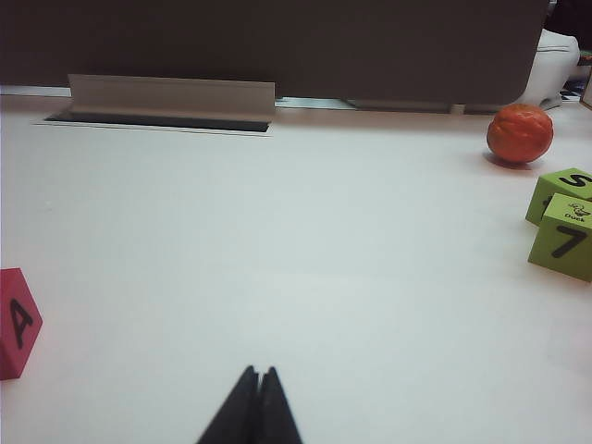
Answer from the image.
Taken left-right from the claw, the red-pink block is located 0.18 meters left.
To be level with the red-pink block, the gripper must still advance 0.13 meters.
